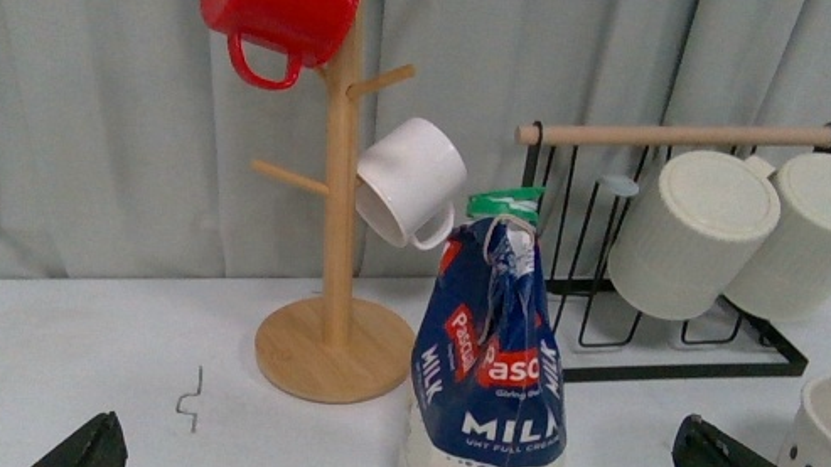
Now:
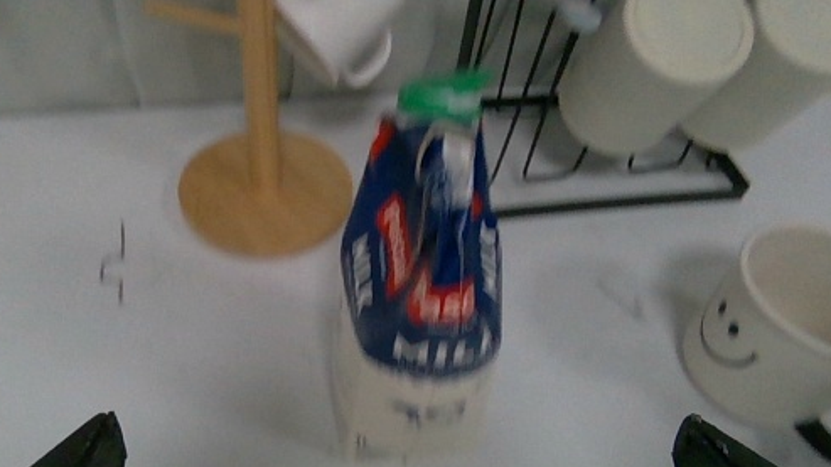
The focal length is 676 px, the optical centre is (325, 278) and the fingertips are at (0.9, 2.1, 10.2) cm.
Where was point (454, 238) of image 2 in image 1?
[519, 302]
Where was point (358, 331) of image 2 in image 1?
[427, 421]
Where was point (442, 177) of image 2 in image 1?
[506, 256]
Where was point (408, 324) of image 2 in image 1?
[477, 393]
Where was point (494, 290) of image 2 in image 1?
[557, 394]
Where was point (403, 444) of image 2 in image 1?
out of view
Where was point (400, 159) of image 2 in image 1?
[467, 263]
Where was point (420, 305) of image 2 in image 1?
[489, 368]
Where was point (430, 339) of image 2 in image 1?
[498, 415]
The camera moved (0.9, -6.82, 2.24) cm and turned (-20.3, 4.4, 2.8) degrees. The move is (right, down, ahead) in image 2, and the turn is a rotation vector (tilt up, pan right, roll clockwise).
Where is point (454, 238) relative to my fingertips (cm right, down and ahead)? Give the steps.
Same point in image 1: (519, 302)
Lens distortion: small
Without the rotation = (519, 302) rotated by (20.3, -4.4, -2.8) degrees = (467, 48)
Shift in y = 48 - 238 = -190 px
Pixels from centre = 48 - 278 = -230 px
Depth = (focal length * move down - pixels from centre * move ahead) / shift = (676 * (-6.82) - (-230) * 2.24) / (-190) = (-4610.32 - (-515.2)) / (-190) = -4095.12 / (-190) = 21.6 cm
Right of the camera = (x - centre x) * depth / focal length = (454 - 325) * 21.6 / 676 = 4.1 cm
Down from the camera = (y - centre y) * depth / focal length = (238 - 278) * 21.6 / 676 = -1.3 cm
From the fingertips = (right, down, depth) - fingertips = (4.1, -1.3, 21.6) - (0.9, 2.1, 10.2) = (3.2, -3.4, 11.4) cm
Is that point where the fingertips would close? no
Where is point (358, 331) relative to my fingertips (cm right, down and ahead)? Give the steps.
Same point in image 1: (427, 421)
Lens distortion: small
Without the rotation = (427, 421) rotated by (20.3, -4.4, -2.8) degrees = (374, 175)
Shift in y = 175 - 331 = -156 px
Pixels from centre = 175 - 278 = -103 px
Depth = (focal length * move down - pixels from centre * move ahead) / shift = (676 * (-6.82) - (-103) * 2.24) / (-156) = (-4610.32 - (-230.72)) / (-156) = -4379.6 / (-156) = 28.1 cm
Right of the camera = (x - centre x) * depth / focal length = (358 - 325) * 28.1 / 676 = 1.4 cm
Down from the camera = (y - centre y) * depth / focal length = (331 - 278) * 28.1 / 676 = 2.2 cm
From the fingertips = (right, down, depth) - fingertips = (1.4, 2.2, 28.1) - (0.9, 2.1, 10.2) = (0.5, 0.1, 17.9) cm
Is that point where the fingertips would close? no
